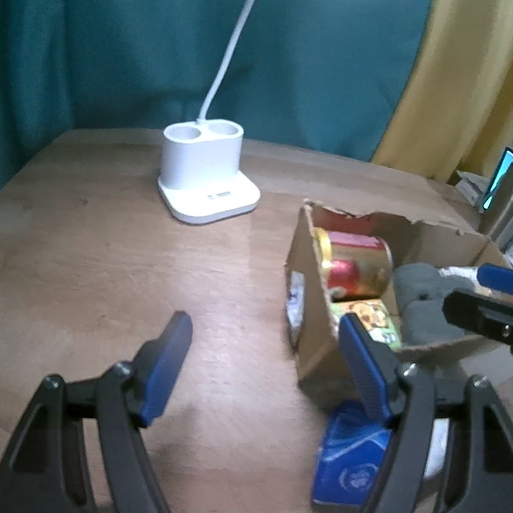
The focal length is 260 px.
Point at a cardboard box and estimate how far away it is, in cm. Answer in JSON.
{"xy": [437, 244], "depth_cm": 23.5}
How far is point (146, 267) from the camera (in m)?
0.211
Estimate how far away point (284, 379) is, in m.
0.167
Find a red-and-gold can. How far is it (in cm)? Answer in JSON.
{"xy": [356, 265], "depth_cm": 17.9}
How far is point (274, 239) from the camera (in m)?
0.265
